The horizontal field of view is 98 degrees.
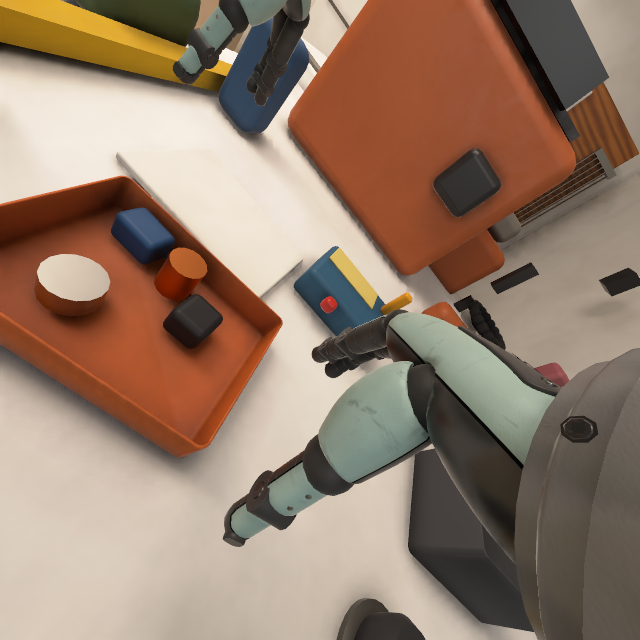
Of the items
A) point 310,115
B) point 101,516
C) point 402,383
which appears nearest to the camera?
point 402,383

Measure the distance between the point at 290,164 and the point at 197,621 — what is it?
0.909 metres

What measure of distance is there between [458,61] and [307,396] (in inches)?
33.94

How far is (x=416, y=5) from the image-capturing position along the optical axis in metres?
0.652

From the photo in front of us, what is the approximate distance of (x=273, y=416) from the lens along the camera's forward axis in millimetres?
380

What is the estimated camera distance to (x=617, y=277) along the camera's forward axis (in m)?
1.520

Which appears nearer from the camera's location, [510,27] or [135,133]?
[135,133]

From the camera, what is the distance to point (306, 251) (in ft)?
2.111

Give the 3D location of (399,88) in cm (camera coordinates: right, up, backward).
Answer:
(21.1, 61.4, -73.7)

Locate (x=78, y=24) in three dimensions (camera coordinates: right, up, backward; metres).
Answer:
(-0.342, 0.419, -0.393)

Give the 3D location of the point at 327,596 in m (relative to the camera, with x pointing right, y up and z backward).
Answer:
(0.009, -0.319, -0.320)

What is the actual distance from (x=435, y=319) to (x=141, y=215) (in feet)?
1.192

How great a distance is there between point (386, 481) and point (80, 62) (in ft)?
2.735

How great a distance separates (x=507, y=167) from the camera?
0.744 m

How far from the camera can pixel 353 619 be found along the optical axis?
0.319m

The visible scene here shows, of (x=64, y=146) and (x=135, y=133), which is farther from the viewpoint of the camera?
(x=135, y=133)

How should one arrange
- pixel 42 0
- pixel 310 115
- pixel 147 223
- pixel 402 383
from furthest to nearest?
pixel 310 115, pixel 42 0, pixel 147 223, pixel 402 383

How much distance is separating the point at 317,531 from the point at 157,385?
26.4 cm

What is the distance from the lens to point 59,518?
210 millimetres

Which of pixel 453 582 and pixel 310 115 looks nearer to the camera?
pixel 453 582

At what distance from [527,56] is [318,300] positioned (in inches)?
30.72

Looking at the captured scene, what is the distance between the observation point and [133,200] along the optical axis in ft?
1.131

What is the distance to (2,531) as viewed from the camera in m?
0.190
